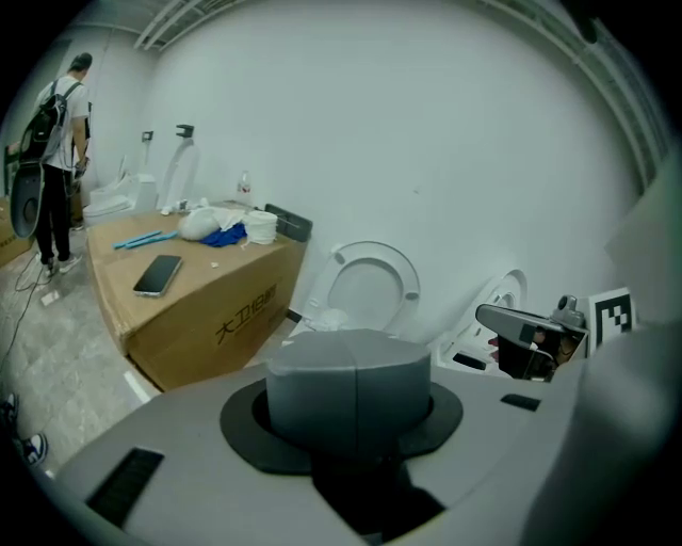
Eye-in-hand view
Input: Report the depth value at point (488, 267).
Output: 0.663 m
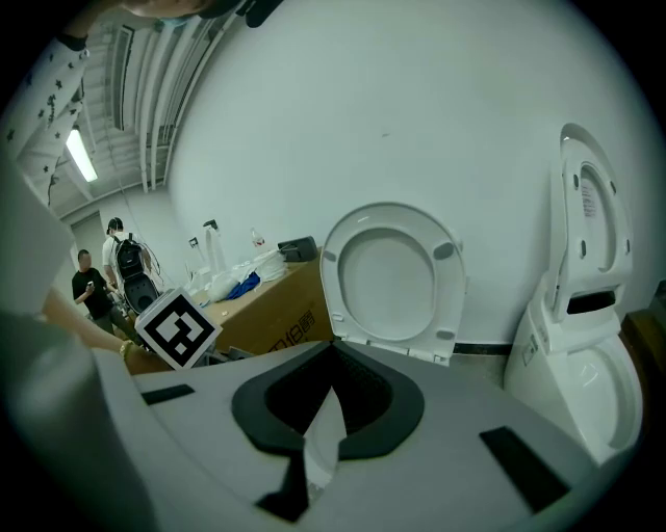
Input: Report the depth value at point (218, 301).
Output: 0.552 m
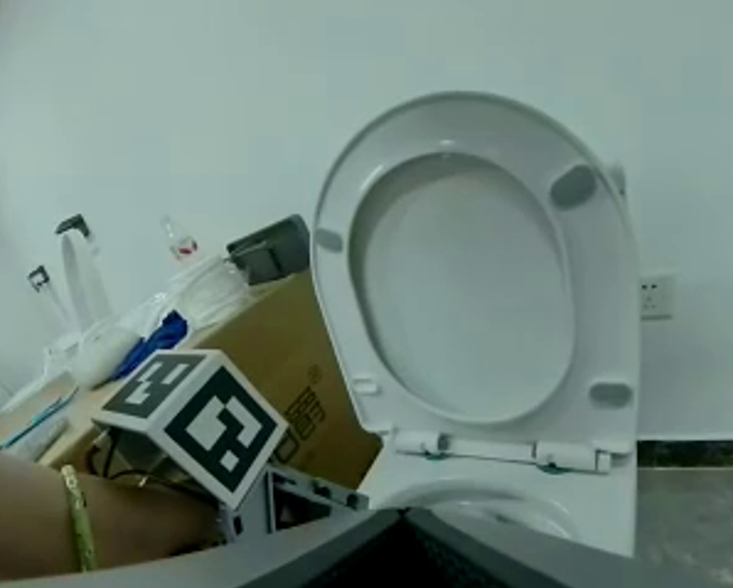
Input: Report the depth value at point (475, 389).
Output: 0.407 m
